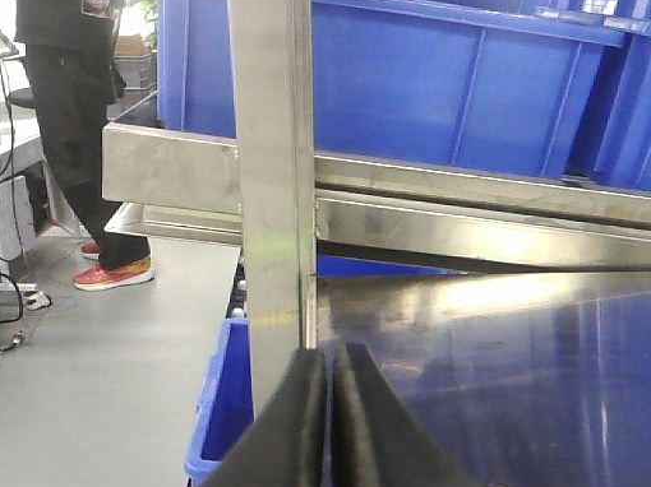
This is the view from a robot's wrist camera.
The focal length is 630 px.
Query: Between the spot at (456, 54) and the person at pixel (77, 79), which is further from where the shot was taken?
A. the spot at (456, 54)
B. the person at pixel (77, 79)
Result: B.
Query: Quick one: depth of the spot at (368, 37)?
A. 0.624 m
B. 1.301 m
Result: A.
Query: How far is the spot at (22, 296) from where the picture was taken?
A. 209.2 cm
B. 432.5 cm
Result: A.
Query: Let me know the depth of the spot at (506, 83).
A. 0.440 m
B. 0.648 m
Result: B.
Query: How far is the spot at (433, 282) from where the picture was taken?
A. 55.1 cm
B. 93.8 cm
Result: A.
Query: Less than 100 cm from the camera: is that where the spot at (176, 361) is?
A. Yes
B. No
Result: B.
